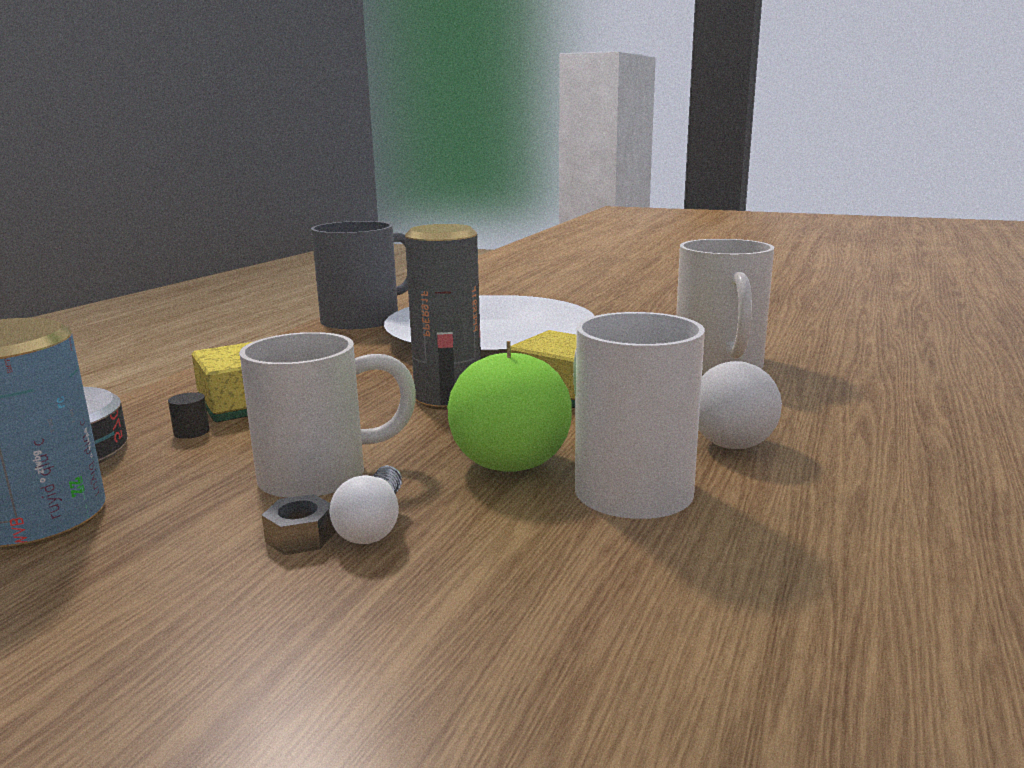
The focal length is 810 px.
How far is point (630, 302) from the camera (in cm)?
92.9
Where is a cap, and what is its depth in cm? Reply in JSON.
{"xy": [188, 415], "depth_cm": 56.3}
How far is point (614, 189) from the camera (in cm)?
323.3
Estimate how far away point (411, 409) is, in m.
0.514
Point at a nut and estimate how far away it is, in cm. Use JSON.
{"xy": [298, 530], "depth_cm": 41.6}
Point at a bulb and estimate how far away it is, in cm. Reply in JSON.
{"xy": [367, 506], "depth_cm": 41.0}
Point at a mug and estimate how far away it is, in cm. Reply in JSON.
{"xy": [722, 294], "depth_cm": 65.6}
